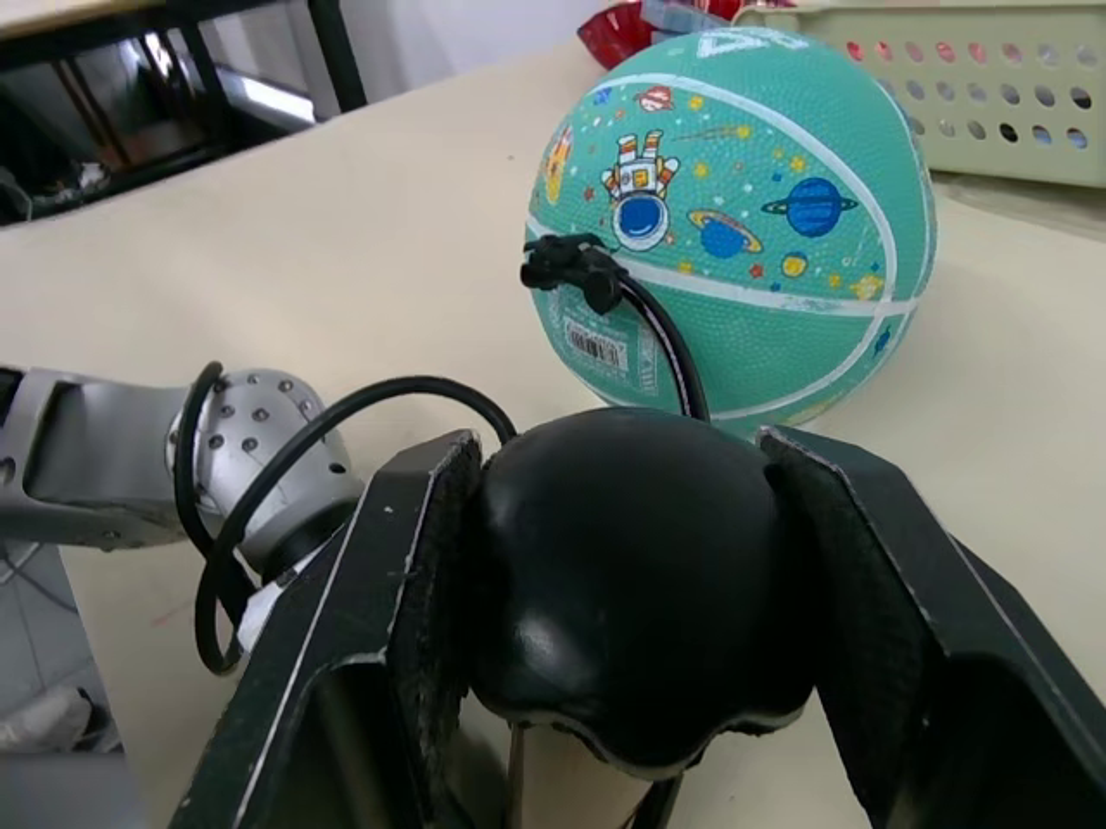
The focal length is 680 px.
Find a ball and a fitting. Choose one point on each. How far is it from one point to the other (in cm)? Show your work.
Ball: at (745, 225), depth ≈ 20.2 cm
Fitting: at (564, 268), depth ≈ 20.9 cm
Difference across the image ≈ 5.6 cm
Depth difference = 20.9 - 20.2 = 0.7 cm
Total distance = √(difference across the image² + depth difference²) = √(5.6² + 0.7²) = 5.6 cm
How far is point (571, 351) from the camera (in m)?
0.247
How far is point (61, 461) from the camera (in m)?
0.226
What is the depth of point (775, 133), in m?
0.201
